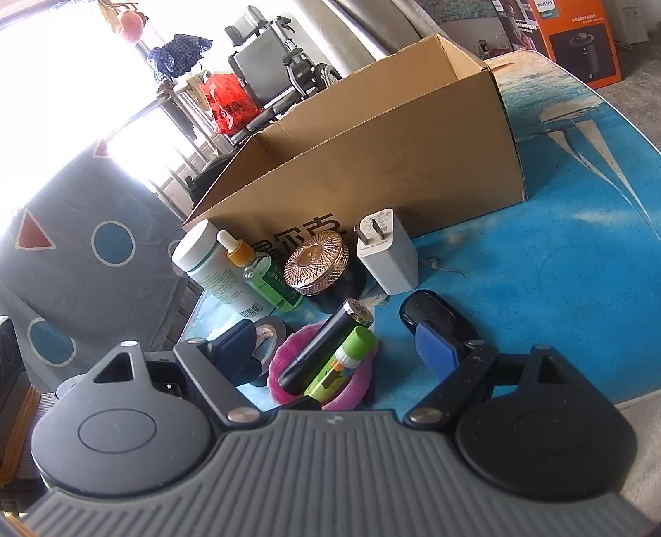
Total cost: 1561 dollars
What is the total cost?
The total cost is 1561 dollars.

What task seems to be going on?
Possibly packing small items into a box.

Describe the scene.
An open cardboard box sits on a blue table, with small bottles, a white plug adapter and other little items in front of it. A dark gripper reaches in from the bottom of the view. Behind the table are a wheelchair, a red bag and a bright window.

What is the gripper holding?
The gripper doesn't appear to be holding anything; its jaws are open.

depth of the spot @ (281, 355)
217 mm

